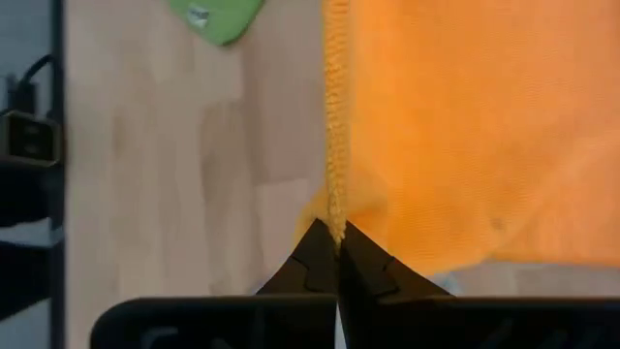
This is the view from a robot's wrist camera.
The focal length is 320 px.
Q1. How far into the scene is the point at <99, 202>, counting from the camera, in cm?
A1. 29.3 cm

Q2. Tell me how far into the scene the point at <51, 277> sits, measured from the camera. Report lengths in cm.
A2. 29.7 cm

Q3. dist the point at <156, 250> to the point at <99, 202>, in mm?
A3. 77 mm

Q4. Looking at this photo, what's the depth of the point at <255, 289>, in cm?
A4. 25.2 cm

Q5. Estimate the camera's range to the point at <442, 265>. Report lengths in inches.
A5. 7.7 in

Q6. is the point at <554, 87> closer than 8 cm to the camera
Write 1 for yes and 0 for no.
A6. 0

